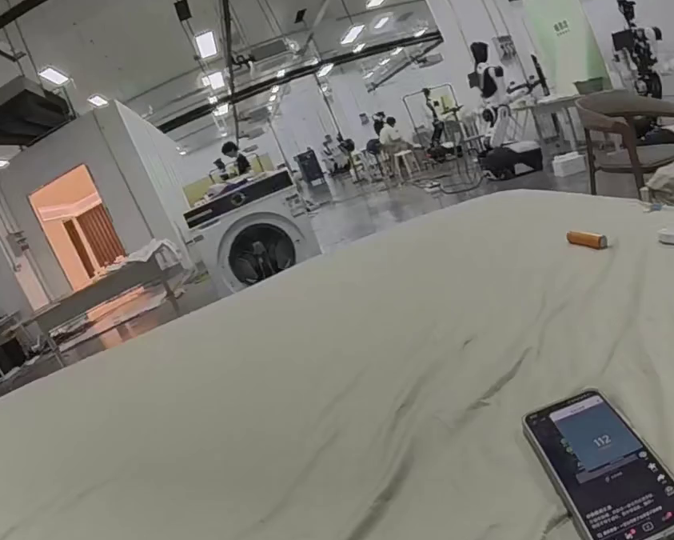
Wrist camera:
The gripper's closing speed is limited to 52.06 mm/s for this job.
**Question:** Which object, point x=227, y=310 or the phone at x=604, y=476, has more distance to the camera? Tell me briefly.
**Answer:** I'd go with point x=227, y=310.

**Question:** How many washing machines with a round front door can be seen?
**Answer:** Just one

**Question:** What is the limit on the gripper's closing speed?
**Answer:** The gripper's closing speed is limited to 52.06 mm/s.

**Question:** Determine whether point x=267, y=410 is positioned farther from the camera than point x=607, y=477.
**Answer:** yes

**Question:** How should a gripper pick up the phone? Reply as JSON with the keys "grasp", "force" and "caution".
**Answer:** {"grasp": "hold it by its two long side edges", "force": "gentle but firm", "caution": "avoid pressing on the screen"}

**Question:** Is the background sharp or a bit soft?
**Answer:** A bit soft

